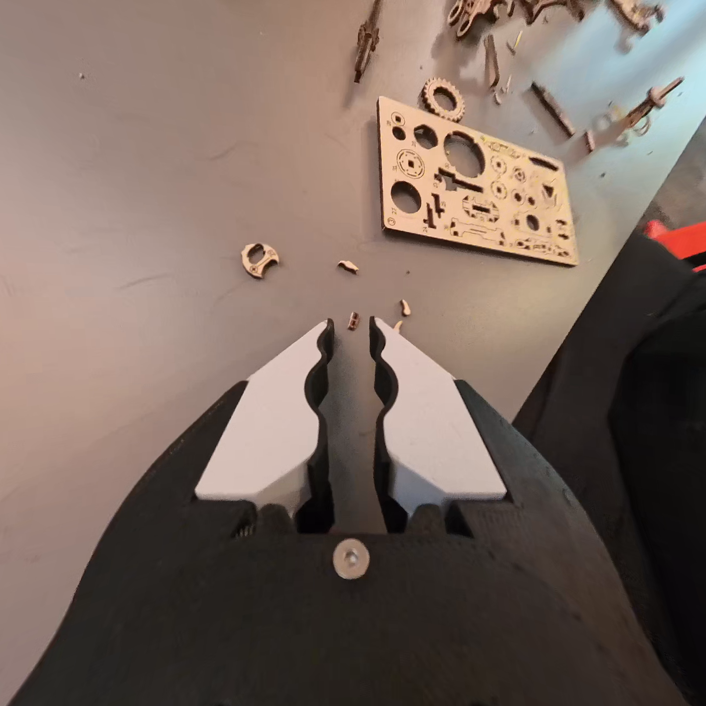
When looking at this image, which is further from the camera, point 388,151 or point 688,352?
point 688,352

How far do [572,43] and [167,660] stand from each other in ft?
1.583

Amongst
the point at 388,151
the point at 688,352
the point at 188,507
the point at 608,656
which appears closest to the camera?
the point at 608,656

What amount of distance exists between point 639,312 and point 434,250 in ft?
0.702

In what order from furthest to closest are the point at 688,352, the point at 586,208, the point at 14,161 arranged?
the point at 586,208 > the point at 688,352 > the point at 14,161

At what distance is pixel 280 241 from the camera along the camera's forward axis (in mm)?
159

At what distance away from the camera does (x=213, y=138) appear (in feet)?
0.512

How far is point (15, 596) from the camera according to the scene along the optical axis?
0.104 metres

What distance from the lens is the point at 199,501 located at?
0.203ft

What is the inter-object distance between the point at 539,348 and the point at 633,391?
98mm

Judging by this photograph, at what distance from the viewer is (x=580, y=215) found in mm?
245

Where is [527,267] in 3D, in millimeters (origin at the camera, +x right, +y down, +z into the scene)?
(126, -62, 215)

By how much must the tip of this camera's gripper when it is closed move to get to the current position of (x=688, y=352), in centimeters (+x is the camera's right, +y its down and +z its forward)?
(25.1, 1.5, 7.0)

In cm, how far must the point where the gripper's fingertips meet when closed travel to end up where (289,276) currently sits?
4.2

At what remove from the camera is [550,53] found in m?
0.272

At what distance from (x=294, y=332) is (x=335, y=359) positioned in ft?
0.084

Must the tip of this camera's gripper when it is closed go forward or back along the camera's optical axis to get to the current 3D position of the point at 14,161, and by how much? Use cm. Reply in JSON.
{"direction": "back", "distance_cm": 2.6}

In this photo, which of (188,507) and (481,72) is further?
(481,72)

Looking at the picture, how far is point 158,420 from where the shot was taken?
0.417 feet

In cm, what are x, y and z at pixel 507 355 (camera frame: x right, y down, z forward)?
(10.1, 0.2, 19.4)

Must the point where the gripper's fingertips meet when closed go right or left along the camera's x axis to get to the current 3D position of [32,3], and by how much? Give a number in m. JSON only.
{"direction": "left", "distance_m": 0.150}

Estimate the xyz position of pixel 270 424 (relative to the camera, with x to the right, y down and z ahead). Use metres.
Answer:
(-0.022, 0.019, 0.079)

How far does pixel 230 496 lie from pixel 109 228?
140 millimetres

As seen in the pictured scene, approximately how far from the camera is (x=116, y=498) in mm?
118

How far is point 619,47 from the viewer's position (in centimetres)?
31.6

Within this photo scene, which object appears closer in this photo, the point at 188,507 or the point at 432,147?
the point at 188,507

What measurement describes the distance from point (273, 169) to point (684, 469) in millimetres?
303
